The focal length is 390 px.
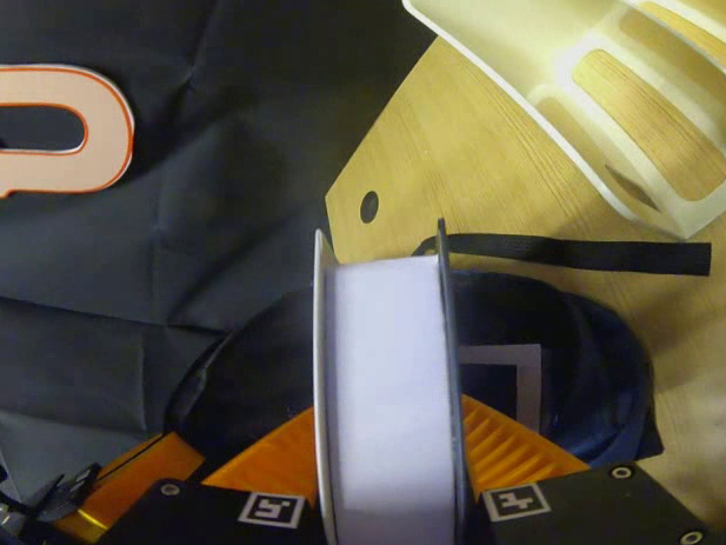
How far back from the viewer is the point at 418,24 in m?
0.40

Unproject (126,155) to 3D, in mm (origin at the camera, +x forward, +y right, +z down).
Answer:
(444, -347, -180)

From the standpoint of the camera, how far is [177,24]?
0.29 metres

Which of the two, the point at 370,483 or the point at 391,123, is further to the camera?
the point at 391,123

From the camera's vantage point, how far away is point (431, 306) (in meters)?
0.12

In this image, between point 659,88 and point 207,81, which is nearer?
point 659,88

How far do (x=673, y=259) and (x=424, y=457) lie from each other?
240 mm

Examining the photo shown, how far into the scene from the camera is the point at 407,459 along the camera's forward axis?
0.327ft

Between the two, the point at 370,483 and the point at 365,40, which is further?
the point at 365,40

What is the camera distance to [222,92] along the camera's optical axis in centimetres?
41.4

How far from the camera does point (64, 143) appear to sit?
371mm

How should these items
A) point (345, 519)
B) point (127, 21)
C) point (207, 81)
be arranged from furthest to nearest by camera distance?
point (207, 81) → point (127, 21) → point (345, 519)

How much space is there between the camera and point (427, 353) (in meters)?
0.11

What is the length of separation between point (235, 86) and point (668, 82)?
1.577 feet

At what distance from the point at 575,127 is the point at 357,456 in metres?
0.33

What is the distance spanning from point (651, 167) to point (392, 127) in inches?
16.35

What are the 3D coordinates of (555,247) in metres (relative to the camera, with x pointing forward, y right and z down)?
(0.298, 0.168, -0.021)

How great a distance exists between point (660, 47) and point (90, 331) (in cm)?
104.4

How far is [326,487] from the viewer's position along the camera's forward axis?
0.09 meters

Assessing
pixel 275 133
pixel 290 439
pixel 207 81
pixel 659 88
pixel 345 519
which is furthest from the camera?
pixel 275 133

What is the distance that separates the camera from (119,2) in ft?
0.74

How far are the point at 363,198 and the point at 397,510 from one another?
573mm

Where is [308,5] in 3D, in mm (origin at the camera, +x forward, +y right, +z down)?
(324, -67, -341)
